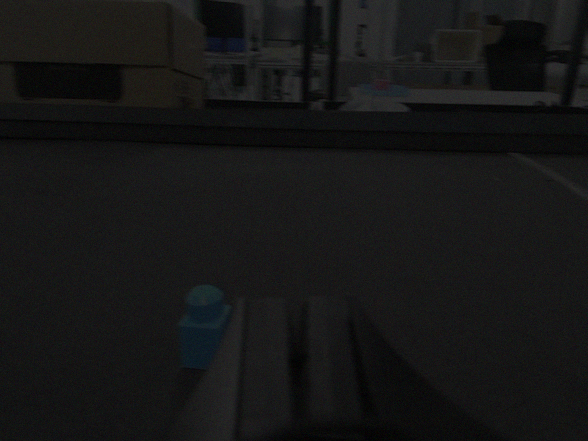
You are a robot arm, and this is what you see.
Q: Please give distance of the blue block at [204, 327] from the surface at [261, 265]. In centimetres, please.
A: 17.3
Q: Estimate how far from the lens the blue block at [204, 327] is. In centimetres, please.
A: 33.4
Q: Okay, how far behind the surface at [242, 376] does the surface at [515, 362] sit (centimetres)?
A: 27.2
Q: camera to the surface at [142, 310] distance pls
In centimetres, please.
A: 42.2
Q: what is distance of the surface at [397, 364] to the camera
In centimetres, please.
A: 8.9
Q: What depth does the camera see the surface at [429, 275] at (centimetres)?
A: 48.5
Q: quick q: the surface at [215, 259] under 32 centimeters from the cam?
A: no
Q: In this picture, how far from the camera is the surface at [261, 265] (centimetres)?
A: 50.3
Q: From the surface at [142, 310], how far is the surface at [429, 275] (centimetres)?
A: 28.2
